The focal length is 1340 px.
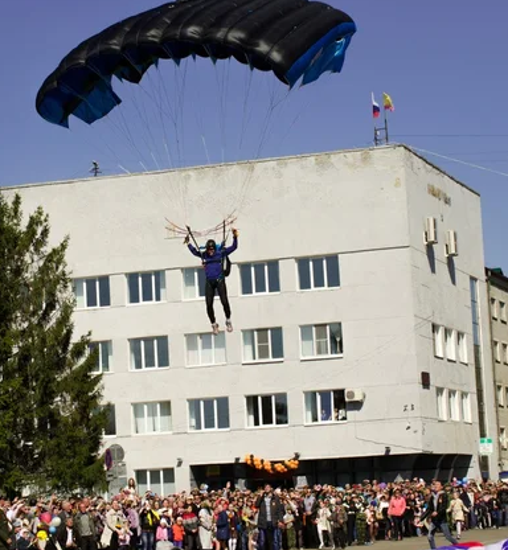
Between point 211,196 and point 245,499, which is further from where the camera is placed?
point 211,196

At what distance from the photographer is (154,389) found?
56.0m

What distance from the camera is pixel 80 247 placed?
5752cm

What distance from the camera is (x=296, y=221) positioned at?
54.7 m

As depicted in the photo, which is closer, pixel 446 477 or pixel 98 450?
pixel 98 450

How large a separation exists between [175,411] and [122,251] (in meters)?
7.15

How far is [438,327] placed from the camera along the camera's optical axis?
56.5 m

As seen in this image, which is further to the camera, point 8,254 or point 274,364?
point 274,364

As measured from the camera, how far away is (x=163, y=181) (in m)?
56.9

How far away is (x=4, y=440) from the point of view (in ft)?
133

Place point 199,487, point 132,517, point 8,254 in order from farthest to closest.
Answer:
point 199,487 > point 8,254 > point 132,517

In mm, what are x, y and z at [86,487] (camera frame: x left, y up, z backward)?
(5630, -7143, -45362)

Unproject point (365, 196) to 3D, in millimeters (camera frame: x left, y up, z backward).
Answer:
(-4539, 3196, -54283)

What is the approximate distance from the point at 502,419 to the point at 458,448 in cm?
943

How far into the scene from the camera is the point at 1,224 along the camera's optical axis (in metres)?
43.2

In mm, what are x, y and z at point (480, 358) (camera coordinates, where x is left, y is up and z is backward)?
(-10636, -3938, -62758)

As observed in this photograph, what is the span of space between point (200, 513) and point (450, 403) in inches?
1091

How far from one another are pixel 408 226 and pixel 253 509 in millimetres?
23614

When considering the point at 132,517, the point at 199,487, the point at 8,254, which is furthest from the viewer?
the point at 199,487

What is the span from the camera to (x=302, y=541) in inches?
1388

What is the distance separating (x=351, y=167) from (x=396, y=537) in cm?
1973

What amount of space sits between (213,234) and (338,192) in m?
5.63

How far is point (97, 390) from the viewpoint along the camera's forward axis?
1887 inches
